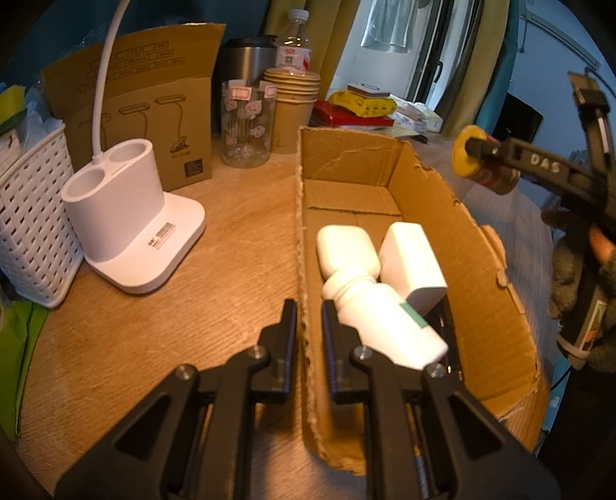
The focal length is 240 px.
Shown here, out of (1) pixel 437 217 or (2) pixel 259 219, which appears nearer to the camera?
(1) pixel 437 217

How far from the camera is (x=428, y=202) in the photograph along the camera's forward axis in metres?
0.193

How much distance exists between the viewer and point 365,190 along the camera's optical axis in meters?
0.263

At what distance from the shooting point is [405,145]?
229mm

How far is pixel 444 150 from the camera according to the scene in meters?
0.469

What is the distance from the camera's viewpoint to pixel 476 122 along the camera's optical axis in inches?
31.37

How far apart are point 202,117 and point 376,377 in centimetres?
24.8

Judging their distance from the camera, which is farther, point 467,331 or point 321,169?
point 321,169

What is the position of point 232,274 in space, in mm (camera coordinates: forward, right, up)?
(168, -54, -19)

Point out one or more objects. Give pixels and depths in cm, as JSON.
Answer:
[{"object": "white bottle", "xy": [381, 319], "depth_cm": 10.9}, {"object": "white case", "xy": [412, 262], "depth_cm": 13.3}, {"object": "cardboard box", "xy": [493, 308], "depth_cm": 11.1}]

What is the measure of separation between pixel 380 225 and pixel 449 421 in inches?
7.75

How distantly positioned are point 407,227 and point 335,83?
2.537m

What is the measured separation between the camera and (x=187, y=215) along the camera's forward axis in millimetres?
183

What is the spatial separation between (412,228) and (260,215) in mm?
134

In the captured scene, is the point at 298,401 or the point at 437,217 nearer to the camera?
the point at 298,401

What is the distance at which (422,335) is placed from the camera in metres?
0.099

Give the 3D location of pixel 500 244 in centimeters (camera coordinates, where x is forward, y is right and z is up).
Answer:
(11.5, 12.6, 0.3)

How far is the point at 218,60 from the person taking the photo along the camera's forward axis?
0.227 m
